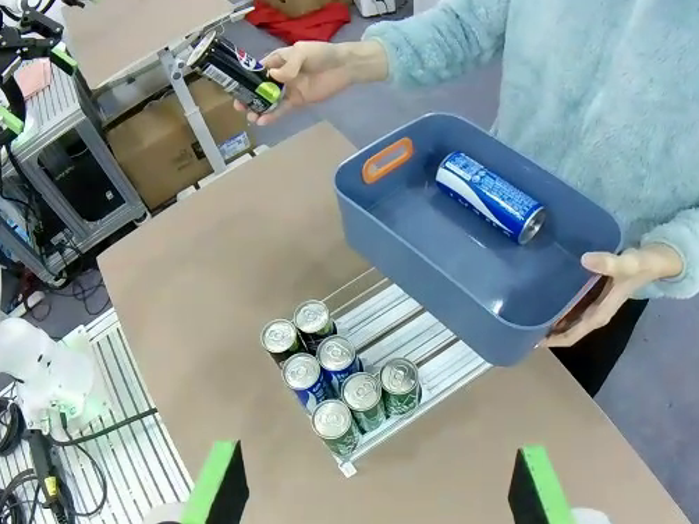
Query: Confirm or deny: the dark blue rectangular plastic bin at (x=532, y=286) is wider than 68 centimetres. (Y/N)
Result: N.
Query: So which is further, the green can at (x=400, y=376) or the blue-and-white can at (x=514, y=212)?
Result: The green can.
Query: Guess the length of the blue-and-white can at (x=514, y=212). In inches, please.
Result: 5.6 inches.
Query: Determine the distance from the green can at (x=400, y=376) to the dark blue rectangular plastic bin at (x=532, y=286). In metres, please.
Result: 0.206 metres.
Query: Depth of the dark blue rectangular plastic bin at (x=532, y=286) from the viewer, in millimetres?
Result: 562 millimetres.
